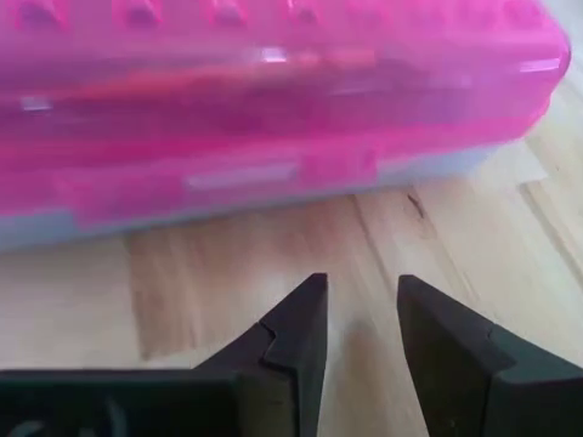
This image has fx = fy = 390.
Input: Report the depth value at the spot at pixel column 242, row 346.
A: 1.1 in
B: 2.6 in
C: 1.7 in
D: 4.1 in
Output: B
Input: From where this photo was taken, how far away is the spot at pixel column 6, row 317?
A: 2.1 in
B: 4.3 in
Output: B
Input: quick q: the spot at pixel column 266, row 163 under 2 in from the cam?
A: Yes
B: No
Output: B
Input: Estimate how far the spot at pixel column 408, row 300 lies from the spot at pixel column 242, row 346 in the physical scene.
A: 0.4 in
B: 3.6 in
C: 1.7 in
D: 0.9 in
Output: C
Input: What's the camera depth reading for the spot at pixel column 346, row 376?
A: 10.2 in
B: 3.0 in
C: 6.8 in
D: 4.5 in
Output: D
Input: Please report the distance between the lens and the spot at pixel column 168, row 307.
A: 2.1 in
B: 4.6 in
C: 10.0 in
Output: B
